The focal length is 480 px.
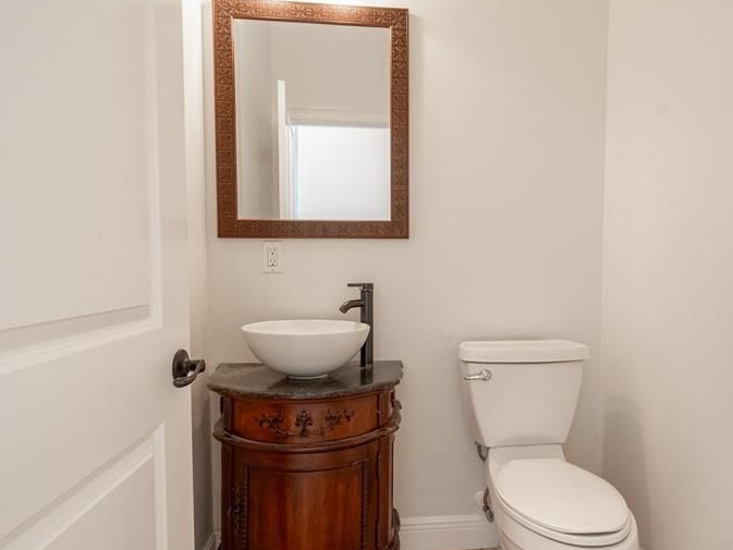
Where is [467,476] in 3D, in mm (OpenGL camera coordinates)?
(407, -801, -1900)

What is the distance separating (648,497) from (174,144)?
1795mm

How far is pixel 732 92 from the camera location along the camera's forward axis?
1248mm

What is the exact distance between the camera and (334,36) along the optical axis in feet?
5.85

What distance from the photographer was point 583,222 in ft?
6.17

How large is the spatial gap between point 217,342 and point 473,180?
114cm

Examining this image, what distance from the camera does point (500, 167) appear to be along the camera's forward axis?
6.06ft

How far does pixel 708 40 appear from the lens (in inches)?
52.3

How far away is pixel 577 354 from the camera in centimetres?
166

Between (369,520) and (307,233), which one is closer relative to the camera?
(369,520)

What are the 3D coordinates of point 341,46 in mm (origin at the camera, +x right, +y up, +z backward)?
(-87, 844, -1788)

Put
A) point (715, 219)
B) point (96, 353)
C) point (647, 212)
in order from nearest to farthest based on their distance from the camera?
point (96, 353)
point (715, 219)
point (647, 212)

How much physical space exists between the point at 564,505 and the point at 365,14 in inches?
68.2

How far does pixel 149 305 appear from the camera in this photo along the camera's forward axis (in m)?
0.82

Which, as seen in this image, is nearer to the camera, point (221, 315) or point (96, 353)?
point (96, 353)

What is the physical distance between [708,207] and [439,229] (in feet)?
2.84

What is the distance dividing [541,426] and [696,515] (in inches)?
19.5

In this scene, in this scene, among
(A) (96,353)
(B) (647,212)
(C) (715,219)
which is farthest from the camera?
(B) (647,212)

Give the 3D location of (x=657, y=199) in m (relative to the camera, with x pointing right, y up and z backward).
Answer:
(0.97, 0.25, -1.56)

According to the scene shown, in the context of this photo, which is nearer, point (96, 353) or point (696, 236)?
point (96, 353)

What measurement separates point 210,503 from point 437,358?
100 centimetres

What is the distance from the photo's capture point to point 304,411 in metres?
1.41

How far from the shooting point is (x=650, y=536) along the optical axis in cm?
160
